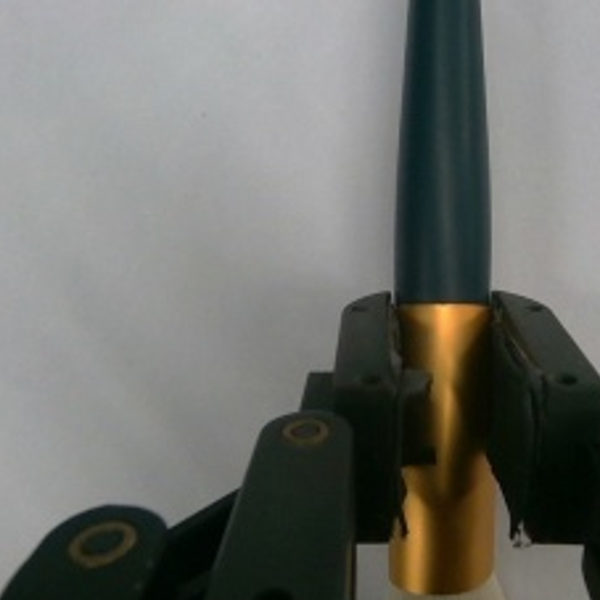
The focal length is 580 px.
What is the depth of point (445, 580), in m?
0.092
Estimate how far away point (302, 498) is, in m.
0.060
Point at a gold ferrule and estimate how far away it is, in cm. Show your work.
Position in the image: (440, 559)
Endpoints: (440, 594), (449, 306)
Size in the image = √((449 − 440)² + (594 − 306)²) = 288 px
True size ≈ 4.6 cm
Distance from the camera = focal length × true size / size in the image = 580 × 4.6 / 288 = 9.3 cm
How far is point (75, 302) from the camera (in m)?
0.132
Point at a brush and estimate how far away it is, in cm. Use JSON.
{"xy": [445, 598], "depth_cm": 9.2}
